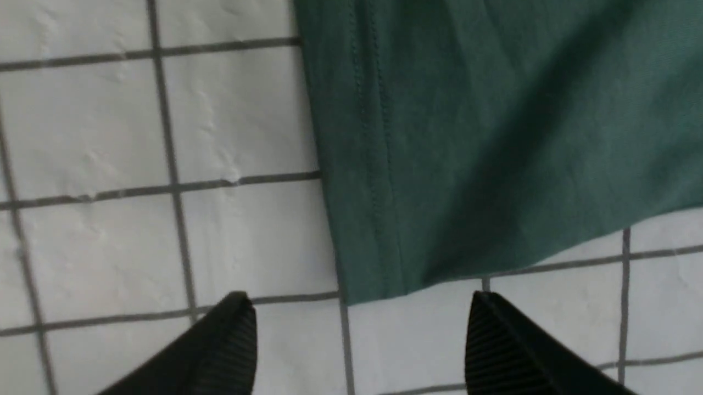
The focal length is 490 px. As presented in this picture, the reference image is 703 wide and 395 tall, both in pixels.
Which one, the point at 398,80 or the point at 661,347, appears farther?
the point at 661,347

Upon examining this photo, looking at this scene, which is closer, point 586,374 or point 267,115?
point 586,374

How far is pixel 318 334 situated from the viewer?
171 millimetres

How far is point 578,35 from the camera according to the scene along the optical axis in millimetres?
160

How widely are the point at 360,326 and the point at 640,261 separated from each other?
10.1cm

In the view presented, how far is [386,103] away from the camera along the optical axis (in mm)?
158

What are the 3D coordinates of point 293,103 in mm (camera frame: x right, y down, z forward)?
(-19, -32, 157)

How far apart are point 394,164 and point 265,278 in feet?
0.187

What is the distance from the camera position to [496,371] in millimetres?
99

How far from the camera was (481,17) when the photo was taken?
0.157 meters

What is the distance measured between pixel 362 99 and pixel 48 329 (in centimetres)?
12.8

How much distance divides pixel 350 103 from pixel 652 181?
10.6cm

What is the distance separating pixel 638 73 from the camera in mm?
163

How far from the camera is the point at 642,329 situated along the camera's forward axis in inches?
7.06

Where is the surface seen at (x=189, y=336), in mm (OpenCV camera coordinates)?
(-31, 25, 93)

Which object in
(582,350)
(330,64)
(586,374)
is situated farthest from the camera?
(582,350)

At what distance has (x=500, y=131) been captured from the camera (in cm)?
16.3

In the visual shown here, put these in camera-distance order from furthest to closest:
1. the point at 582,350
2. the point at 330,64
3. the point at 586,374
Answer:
the point at 582,350 > the point at 330,64 > the point at 586,374

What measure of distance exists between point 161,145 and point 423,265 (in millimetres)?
93

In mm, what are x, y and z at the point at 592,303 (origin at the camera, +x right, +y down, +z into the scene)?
(84, 35, 176)

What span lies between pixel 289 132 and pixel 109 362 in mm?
97

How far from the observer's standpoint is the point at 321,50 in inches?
6.02
